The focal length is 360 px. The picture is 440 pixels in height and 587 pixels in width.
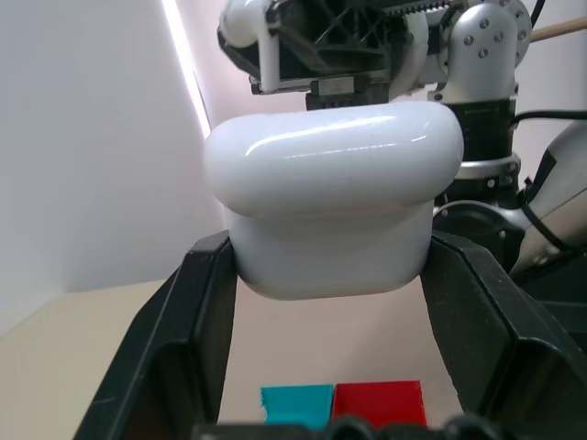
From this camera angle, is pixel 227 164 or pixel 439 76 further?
pixel 439 76

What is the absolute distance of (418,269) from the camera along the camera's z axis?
88mm

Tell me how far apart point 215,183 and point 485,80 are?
23.4cm

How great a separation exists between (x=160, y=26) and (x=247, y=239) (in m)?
0.99

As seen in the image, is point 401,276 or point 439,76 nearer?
point 401,276

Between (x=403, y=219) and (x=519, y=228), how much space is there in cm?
21.4

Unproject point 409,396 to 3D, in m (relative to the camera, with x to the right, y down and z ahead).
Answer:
(0.094, 0.142, 0.290)

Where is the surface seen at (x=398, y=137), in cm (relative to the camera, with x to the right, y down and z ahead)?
(2.0, -1.6, 7.0)

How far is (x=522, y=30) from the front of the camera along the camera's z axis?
9.63 inches

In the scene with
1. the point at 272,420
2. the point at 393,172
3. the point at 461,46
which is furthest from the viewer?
the point at 272,420

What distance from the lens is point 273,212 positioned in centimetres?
7.6

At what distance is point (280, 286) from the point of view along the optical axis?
0.297ft

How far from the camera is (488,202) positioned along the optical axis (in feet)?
0.83

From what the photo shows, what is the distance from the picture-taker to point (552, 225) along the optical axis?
0.25 m

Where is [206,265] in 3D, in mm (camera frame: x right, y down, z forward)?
(-18, 9, 75)

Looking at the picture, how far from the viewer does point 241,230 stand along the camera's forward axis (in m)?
0.08

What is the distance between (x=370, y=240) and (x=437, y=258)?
0.055 feet

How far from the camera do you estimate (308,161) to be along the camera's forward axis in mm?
70

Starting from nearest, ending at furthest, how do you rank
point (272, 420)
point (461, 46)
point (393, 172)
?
point (393, 172) < point (461, 46) < point (272, 420)

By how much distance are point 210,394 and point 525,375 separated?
0.06 m

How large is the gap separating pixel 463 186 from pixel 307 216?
0.21 m

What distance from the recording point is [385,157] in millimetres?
69

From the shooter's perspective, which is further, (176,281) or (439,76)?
(439,76)
